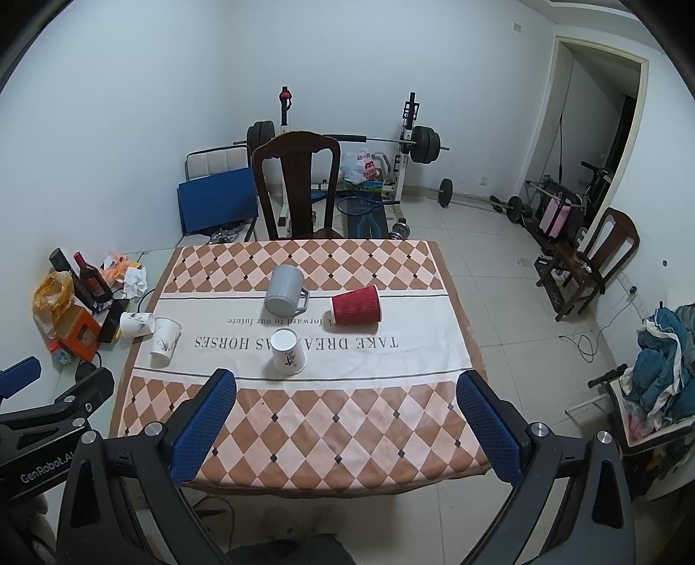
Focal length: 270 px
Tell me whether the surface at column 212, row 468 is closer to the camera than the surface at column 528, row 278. yes
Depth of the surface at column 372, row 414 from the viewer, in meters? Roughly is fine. about 0.49 m
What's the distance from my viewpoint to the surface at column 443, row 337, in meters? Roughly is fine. about 0.62 m
